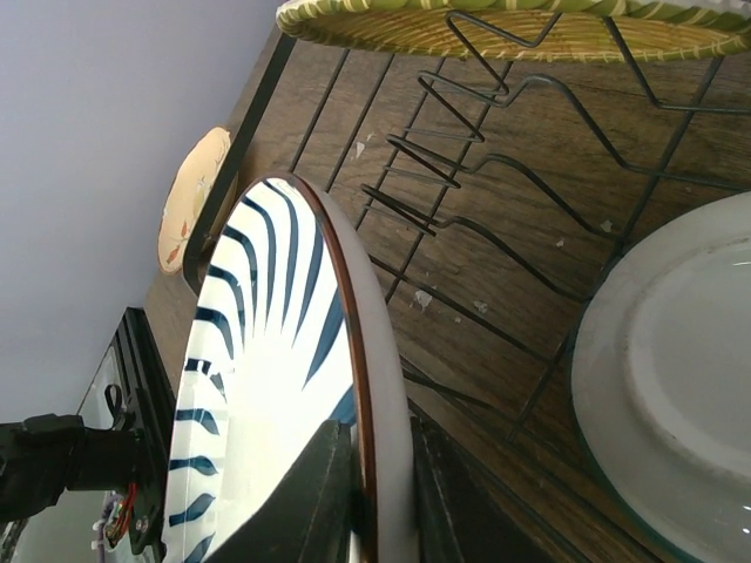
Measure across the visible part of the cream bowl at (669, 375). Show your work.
True size ≈ 8.2 cm
Opposite edges: (660, 228), (660, 537)
Size in the image = 537 − 228 = 309 px
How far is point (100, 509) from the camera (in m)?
0.569
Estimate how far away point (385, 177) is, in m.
0.343
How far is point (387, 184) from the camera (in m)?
0.346
